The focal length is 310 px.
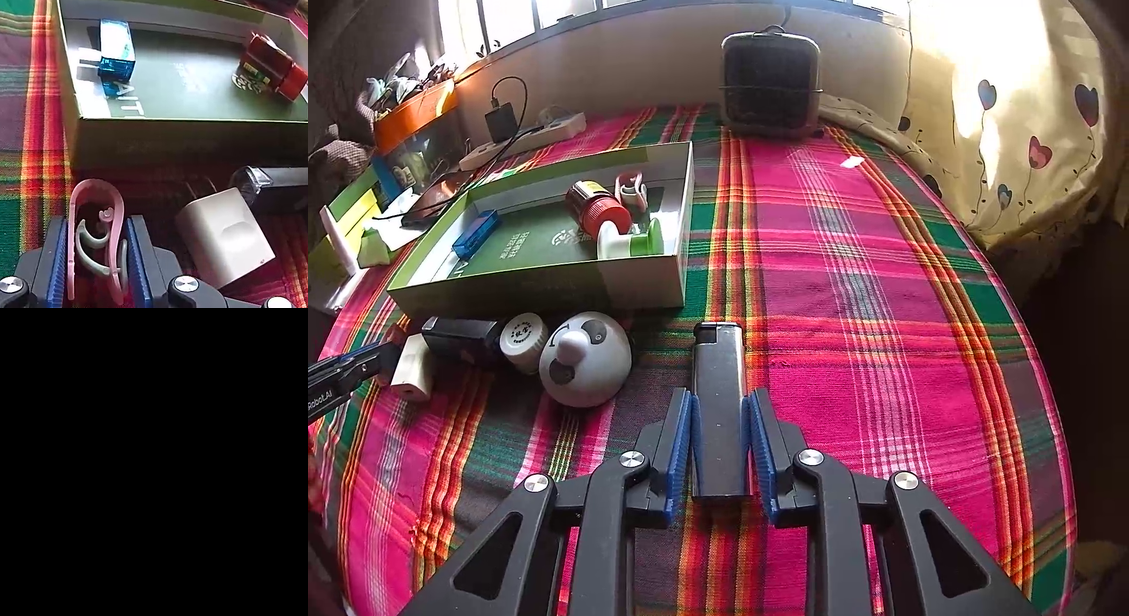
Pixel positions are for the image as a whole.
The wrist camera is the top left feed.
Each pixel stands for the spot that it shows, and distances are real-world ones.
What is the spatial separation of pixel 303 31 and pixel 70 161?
0.419 m

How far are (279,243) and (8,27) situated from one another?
0.227 metres

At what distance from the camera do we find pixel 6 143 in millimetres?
140

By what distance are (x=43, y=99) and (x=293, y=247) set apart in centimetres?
16.5

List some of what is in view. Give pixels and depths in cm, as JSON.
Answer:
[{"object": "pink clip", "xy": [94, 231], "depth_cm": 11.8}]

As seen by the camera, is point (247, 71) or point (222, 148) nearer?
point (222, 148)

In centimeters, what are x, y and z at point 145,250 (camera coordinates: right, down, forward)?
(-0.2, 3.1, 9.6)

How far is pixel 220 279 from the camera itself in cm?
11.5

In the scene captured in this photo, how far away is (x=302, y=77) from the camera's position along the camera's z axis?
0.739ft

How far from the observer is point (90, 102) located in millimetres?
170

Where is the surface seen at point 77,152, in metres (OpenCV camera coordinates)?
(-0.033, -0.001, 0.131)

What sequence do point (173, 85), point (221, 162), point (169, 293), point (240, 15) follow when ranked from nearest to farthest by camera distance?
1. point (169, 293)
2. point (221, 162)
3. point (173, 85)
4. point (240, 15)

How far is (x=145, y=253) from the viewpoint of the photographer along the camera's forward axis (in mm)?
95

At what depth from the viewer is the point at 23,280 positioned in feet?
0.245

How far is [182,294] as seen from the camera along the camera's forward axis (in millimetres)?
77

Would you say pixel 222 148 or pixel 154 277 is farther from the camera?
pixel 222 148

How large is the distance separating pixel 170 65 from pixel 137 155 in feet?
0.328

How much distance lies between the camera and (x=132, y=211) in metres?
0.140
